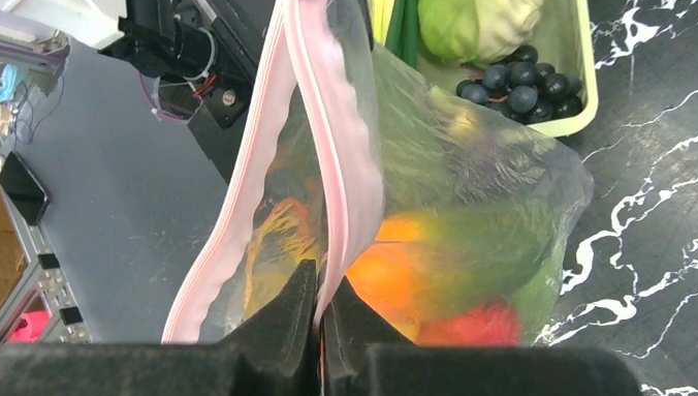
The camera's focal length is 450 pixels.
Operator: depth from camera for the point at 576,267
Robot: That's 36.7 centimetres.
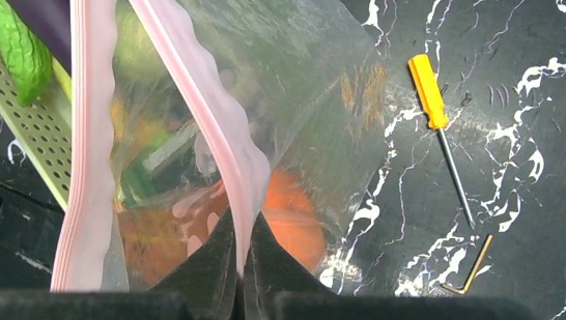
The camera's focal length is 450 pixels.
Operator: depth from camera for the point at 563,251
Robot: That's 40.8 centimetres.
